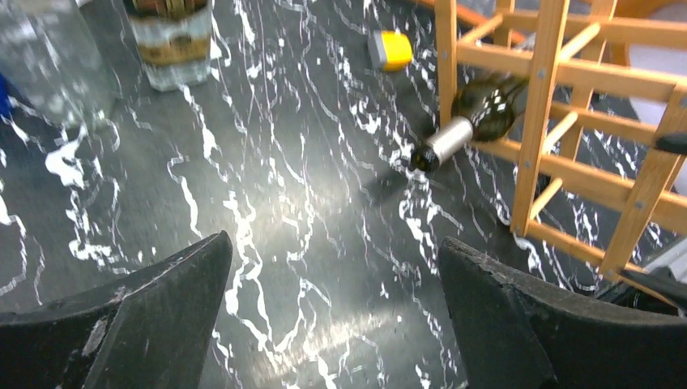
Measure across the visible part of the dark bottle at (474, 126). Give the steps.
Real span ≈ 5.6 cm
Endpoints: (451, 109), (492, 140)
Apparent span = √((492 - 451)² + (140 - 109)²) = 51 px
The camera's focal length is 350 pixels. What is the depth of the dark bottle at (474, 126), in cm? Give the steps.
Depth = focal length × real span / apparent span = 350 × 5.6 / 51 = 38.4 cm
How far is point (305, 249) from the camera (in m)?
0.367
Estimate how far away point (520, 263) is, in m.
0.456
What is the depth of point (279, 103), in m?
0.398
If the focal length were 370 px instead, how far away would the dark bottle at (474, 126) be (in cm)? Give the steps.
Depth = focal length × real span / apparent span = 370 × 5.6 / 51 = 40.6 cm
